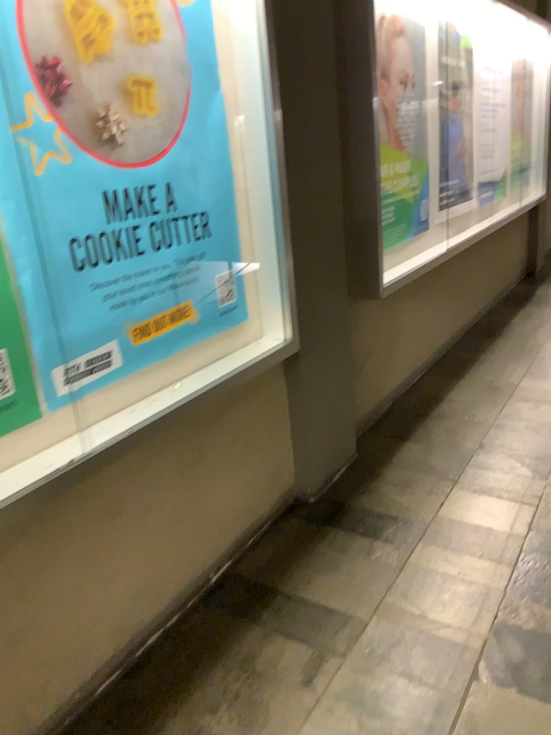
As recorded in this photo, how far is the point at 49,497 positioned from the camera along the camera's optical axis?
152cm

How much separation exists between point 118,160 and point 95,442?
72 centimetres

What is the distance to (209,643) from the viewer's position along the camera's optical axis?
1874 mm

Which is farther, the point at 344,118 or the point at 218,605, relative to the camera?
the point at 344,118

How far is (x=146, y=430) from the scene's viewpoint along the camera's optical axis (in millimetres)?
1814

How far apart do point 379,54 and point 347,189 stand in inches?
24.4

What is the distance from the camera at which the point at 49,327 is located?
4.70ft

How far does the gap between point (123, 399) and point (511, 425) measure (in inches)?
83.2

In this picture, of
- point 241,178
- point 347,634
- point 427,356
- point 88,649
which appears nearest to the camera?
point 88,649

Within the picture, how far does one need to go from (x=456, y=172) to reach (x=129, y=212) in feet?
9.59

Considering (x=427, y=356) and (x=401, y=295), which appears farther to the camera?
(x=427, y=356)

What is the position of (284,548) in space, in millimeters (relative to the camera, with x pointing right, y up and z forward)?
(37, -713, 2297)

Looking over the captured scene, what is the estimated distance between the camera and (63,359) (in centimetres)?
149

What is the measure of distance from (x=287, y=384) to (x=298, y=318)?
0.27 m

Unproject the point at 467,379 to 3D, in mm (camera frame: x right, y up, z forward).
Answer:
(1187, -120, 3729)

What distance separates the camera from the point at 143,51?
159cm

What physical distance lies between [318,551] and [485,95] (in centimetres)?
341

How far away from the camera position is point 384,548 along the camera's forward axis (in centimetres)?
223

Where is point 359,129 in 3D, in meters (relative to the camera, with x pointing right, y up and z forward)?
(0.35, 0.94, 2.48)

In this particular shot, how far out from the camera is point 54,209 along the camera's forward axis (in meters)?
1.41

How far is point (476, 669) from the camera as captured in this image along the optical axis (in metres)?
1.70

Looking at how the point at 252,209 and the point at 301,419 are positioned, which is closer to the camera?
the point at 252,209

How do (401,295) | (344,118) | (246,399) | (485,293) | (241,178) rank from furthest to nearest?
(485,293) → (401,295) → (344,118) → (246,399) → (241,178)
